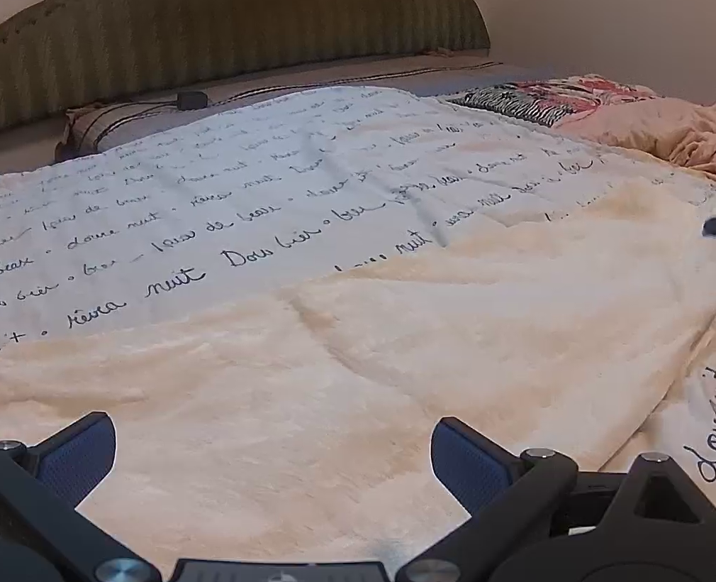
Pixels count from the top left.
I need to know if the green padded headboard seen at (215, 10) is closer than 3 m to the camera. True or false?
true
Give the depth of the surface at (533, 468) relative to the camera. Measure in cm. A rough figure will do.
9 cm
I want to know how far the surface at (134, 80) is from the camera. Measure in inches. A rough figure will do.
53 in
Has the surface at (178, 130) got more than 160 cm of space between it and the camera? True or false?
false
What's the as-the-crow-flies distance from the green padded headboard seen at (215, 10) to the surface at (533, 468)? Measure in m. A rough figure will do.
1.64 m
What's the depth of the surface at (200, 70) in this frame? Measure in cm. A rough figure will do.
146 cm
